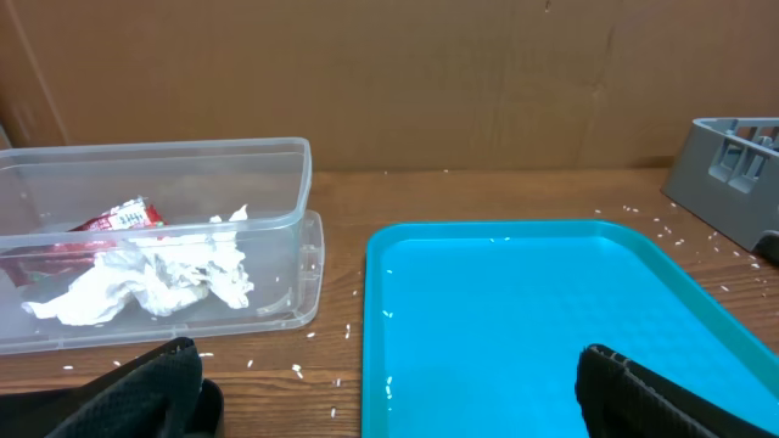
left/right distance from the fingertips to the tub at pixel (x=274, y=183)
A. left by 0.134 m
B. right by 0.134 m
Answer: A.
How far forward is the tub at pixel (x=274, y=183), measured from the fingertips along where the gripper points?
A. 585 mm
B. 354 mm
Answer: B.
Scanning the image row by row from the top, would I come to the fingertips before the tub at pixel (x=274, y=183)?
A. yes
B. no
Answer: B.
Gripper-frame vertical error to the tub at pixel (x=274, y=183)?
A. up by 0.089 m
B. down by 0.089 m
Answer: B.
